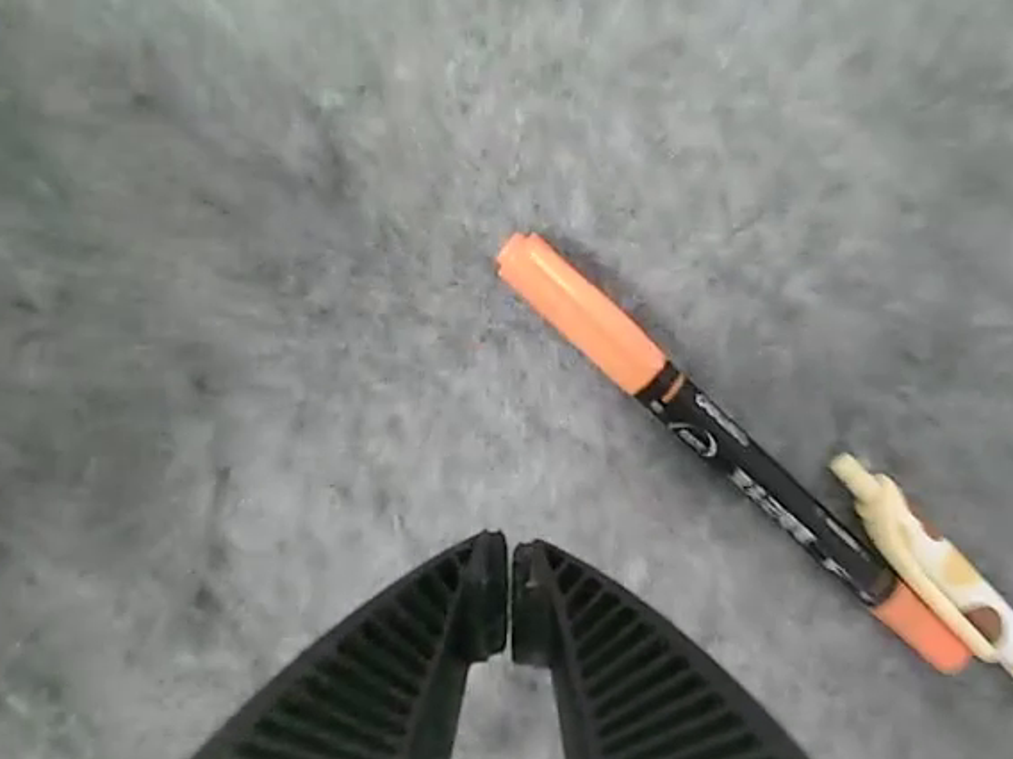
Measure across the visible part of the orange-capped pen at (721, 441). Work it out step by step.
Actual span: about 14.5 cm
Endpoints: (506, 243), (964, 665)
Span in pixels = sqrt((964 - 506)^2 + (665 - 243)^2) = 623 px
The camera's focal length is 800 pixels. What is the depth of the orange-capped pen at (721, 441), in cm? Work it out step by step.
Depth = focal length * actual span / span in pixels = 800 * 14.5 / 623 = 18.6 cm
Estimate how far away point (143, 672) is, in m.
0.177
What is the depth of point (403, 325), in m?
0.180
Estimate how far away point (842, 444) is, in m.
0.194
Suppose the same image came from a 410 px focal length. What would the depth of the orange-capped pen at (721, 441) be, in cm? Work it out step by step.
Depth = focal length * actual span / span in pixels = 410 * 14.5 / 623 = 9.5 cm
